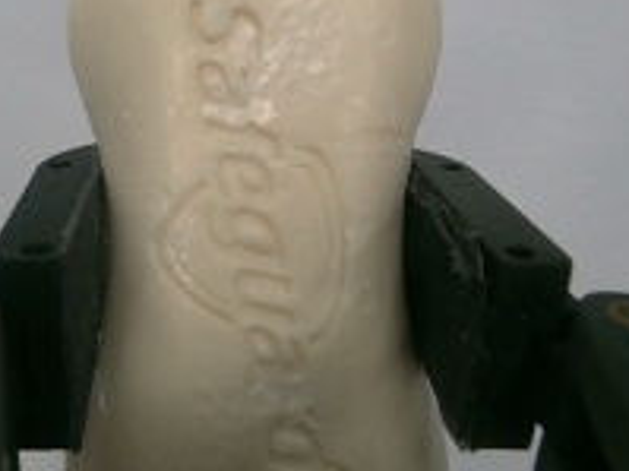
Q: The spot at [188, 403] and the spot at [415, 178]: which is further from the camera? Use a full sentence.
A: Between the spot at [188, 403] and the spot at [415, 178], the one lying at greater depth is the spot at [415, 178].
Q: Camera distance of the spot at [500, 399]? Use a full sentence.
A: Measured from the camera, the spot at [500, 399] is 81 mm away.
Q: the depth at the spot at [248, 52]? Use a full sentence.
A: The spot at [248, 52] is at a depth of 77 mm.
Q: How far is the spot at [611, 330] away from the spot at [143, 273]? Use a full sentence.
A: Taking depth into account, the spot at [611, 330] and the spot at [143, 273] are 50 mm apart.
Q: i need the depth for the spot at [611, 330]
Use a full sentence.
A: The spot at [611, 330] sits 75 mm from the camera.
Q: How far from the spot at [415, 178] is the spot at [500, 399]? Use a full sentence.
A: The distance from the spot at [500, 399] to the spot at [415, 178] is 33 mm.
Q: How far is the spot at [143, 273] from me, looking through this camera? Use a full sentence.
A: The camera is separated from the spot at [143, 273] by 80 mm.
